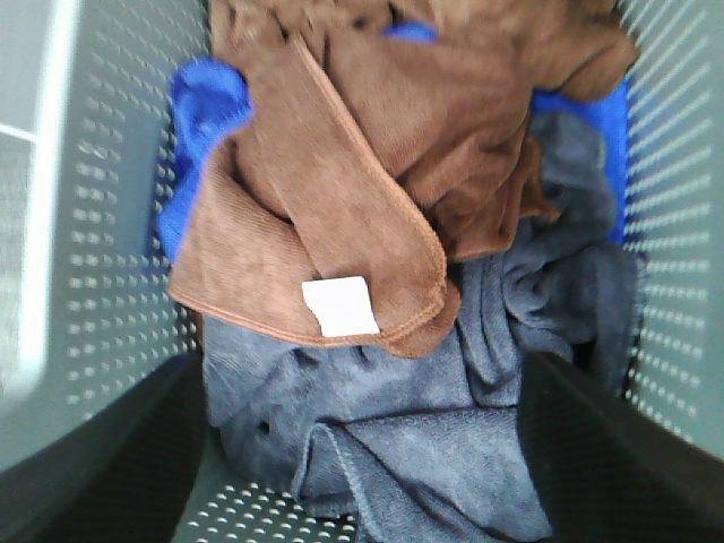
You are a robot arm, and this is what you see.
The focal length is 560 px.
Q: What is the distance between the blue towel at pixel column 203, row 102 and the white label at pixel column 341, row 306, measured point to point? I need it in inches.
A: 6.0
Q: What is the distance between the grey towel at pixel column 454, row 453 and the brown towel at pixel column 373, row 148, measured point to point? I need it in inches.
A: 5.6
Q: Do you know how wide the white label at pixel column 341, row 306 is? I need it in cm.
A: 2.7
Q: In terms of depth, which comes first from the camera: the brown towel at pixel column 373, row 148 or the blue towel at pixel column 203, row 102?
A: brown towel
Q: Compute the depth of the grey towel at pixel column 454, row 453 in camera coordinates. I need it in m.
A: 0.256
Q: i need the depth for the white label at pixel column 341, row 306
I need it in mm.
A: 245
